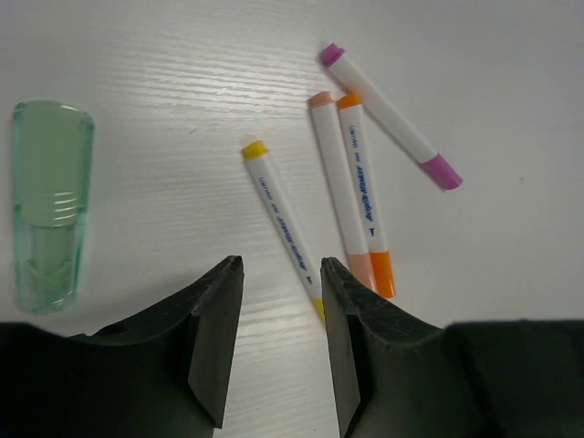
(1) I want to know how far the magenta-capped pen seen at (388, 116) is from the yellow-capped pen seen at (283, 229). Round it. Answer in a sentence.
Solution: As the crow flies, the magenta-capped pen seen at (388, 116) to the yellow-capped pen seen at (283, 229) is 9 cm.
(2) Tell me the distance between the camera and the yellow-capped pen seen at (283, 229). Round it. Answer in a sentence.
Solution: Along the camera's viewing axis, the yellow-capped pen seen at (283, 229) is 19 cm out.
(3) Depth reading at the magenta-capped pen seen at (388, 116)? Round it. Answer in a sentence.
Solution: Along the camera's viewing axis, the magenta-capped pen seen at (388, 116) is 21 cm out.
